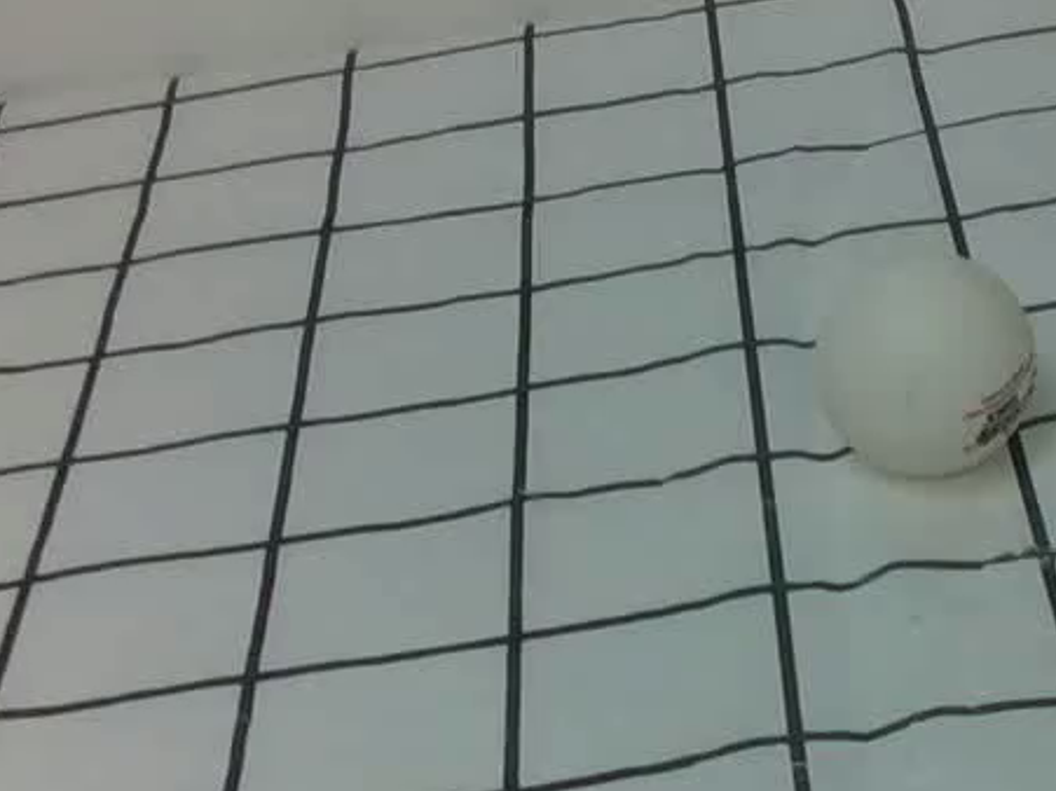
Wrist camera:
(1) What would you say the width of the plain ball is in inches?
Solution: 1.5
